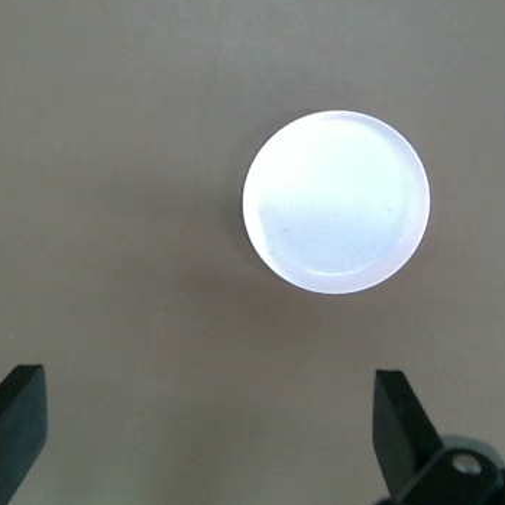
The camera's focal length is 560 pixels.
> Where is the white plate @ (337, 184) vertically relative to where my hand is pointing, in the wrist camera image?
0.7 centimeters up
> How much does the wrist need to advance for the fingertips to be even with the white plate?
40.5 centimeters
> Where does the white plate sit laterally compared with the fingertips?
10.1 centimeters right
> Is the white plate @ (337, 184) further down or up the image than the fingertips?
up
